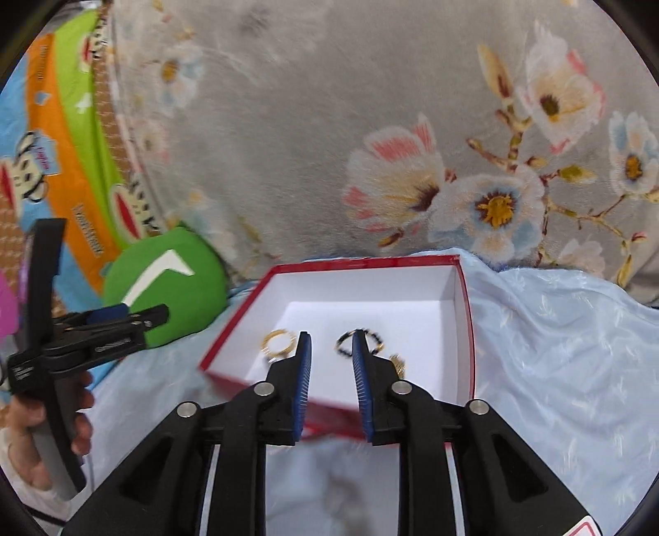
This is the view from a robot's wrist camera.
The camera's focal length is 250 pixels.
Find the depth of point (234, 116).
35.9 cm

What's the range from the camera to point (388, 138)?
32.3 cm

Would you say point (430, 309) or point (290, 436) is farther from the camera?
point (430, 309)

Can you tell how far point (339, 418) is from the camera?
22.5 cm

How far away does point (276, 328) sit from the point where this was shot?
45.9 cm

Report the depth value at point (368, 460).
22.8 cm

